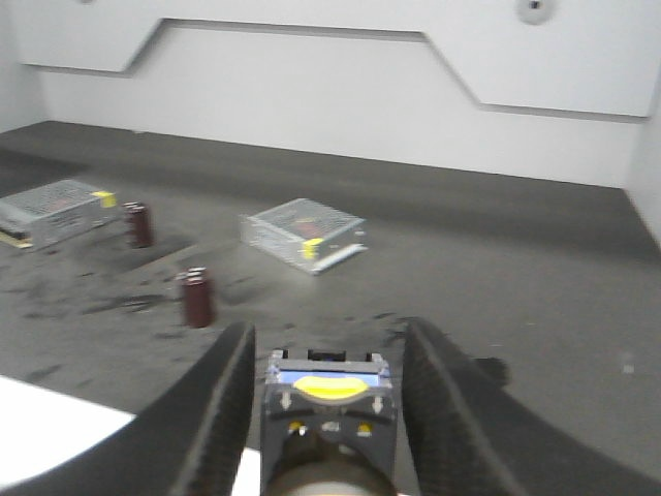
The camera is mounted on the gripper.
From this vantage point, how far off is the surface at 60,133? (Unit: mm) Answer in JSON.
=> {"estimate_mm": 1110}
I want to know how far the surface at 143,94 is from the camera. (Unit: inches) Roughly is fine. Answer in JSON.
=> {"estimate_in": 44}
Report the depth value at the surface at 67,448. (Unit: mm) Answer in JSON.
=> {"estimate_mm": 341}
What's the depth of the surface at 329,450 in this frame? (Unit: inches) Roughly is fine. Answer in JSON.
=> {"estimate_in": 4}
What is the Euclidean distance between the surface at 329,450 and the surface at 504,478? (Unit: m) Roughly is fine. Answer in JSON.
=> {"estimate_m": 0.04}
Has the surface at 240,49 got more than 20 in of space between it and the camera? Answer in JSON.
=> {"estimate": true}
